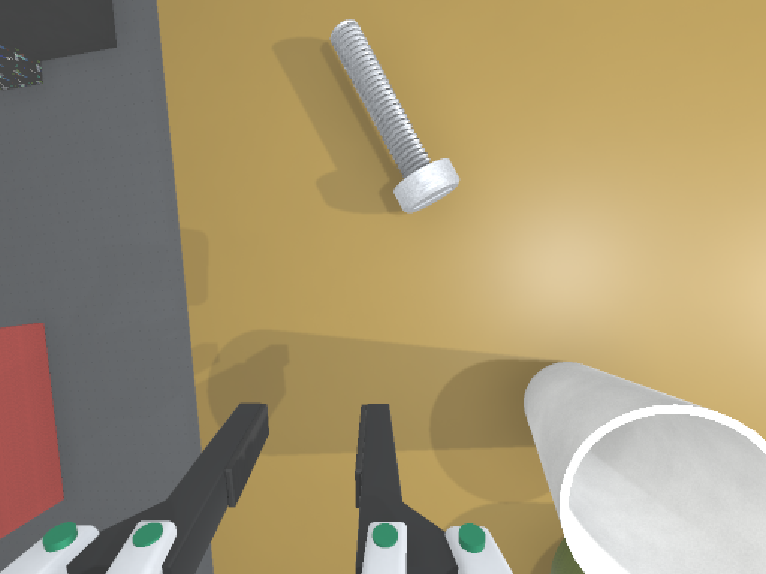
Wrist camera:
- gripper-frame up/down to the bolt: up: 10 cm
- the cup depth estimate: 19 cm
- left-right and up-down from the gripper's centerline to the cup: right: 15 cm; down: 7 cm
- gripper advance to level with the bolt: 14 cm
- the bolt offset left or right of the fingertips: right: 3 cm
